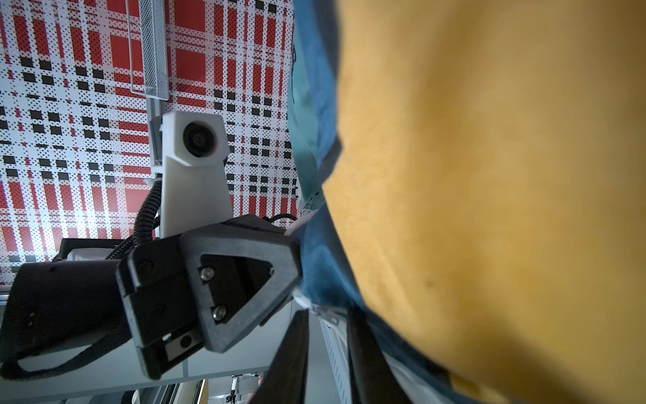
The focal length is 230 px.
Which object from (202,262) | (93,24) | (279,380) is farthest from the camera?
(93,24)

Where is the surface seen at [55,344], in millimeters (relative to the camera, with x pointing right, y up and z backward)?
(-164, -83, -139)

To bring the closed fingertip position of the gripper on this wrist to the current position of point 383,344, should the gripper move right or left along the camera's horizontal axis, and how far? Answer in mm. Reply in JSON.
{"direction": "right", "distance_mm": 22}

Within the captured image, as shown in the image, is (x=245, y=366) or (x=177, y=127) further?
(x=245, y=366)

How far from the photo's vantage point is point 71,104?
0.55 m

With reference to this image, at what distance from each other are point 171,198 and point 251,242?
7.2cm

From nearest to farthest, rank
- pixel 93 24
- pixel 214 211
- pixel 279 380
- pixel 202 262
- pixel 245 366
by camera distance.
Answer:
pixel 279 380
pixel 202 262
pixel 214 211
pixel 93 24
pixel 245 366

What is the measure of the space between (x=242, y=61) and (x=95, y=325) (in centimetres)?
65.5

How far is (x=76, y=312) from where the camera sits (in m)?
0.14

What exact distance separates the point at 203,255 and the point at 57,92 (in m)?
0.75

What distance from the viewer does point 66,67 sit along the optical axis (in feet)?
1.75

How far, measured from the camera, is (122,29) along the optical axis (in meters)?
0.54

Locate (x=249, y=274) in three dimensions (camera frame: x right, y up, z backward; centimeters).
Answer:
(-4.5, -4.3, -14.0)

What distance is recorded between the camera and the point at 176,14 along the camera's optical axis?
22.36 inches

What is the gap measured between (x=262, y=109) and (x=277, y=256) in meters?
0.65

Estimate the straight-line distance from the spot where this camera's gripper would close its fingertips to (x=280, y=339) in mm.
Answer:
951

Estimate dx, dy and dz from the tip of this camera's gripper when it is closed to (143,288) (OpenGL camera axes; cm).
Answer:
(-9.7, 0.6, -2.6)

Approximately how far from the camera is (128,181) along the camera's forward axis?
622 millimetres

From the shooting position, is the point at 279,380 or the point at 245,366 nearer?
the point at 279,380

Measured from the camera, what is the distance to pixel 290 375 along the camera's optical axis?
0.06 metres

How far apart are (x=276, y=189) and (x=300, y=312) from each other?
0.68 metres

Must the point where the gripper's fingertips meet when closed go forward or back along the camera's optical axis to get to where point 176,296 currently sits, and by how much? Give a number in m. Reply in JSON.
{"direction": "forward", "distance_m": 0.035}

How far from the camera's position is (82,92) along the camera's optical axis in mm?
552

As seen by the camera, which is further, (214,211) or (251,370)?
(251,370)

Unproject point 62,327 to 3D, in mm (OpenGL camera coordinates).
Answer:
(-161, -73, -139)

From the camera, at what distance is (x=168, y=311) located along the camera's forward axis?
0.414 feet

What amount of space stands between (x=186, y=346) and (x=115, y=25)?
0.74 meters
